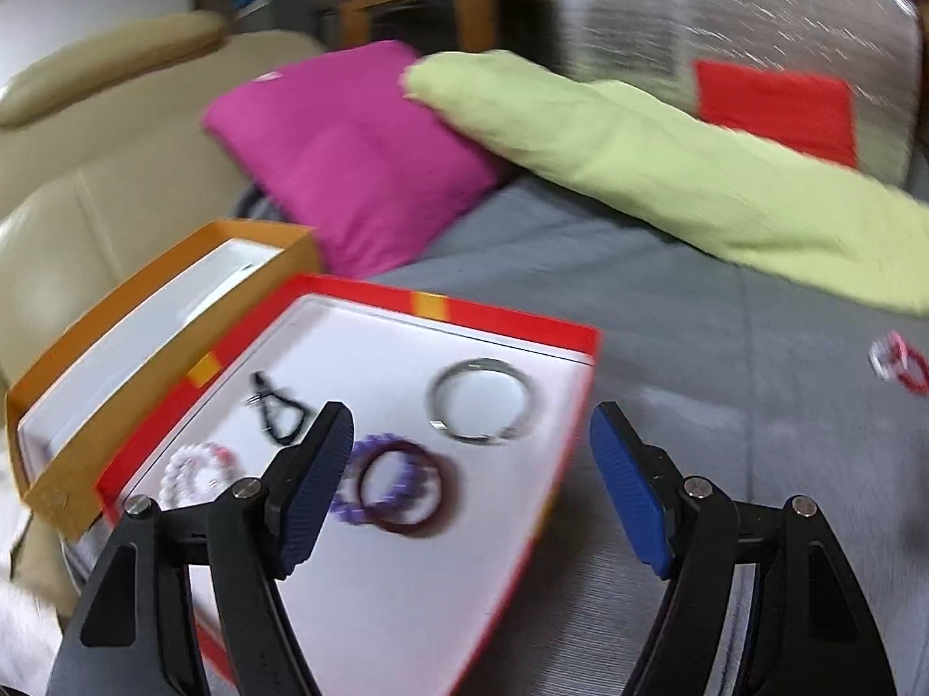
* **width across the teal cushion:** Teal cushion not found
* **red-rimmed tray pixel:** [521, 329]
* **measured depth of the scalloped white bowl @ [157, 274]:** Not in frame
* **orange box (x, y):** [143, 306]
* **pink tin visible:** False
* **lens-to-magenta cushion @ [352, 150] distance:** 40.2 cm
